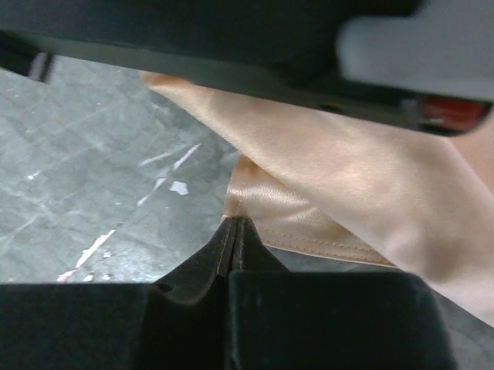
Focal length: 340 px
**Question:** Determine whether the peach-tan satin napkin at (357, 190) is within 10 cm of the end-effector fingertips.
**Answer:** yes

